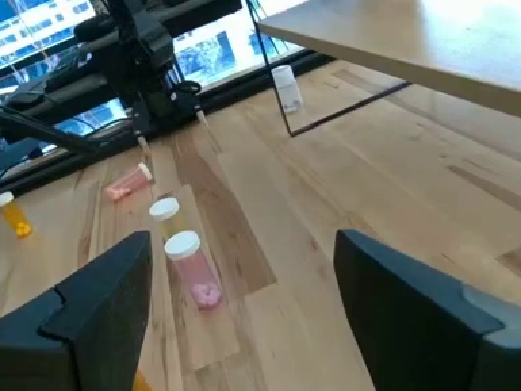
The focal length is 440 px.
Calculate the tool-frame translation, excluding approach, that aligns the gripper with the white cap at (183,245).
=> 3.0 cm left / 10.9 cm down.
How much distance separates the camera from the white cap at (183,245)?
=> Roughly 32.4 cm.
